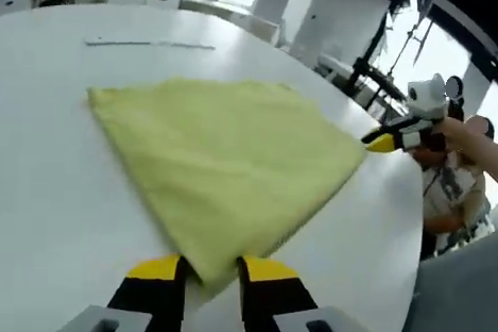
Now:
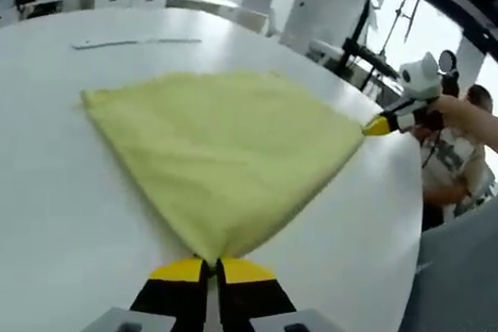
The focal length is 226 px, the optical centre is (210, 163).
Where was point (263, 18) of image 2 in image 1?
[274, 28]
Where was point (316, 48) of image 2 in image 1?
[325, 63]
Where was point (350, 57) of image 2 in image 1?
[360, 77]
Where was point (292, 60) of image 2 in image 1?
[300, 73]
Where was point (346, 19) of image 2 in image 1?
[358, 38]
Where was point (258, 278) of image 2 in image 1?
on the gripper
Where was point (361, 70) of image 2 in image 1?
[368, 90]
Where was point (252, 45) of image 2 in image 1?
[261, 55]
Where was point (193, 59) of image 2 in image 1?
[203, 65]
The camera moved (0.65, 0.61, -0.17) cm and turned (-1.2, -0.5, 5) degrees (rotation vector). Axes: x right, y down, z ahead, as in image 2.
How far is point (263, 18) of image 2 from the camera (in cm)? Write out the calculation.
Same point in image 1: (274, 28)
Lens distortion: too large to triangulate
Depth ≈ 285.6 cm
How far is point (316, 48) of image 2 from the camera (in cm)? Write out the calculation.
Same point in image 1: (325, 63)
Lens distortion: too large to triangulate
Depth ≈ 194.0 cm
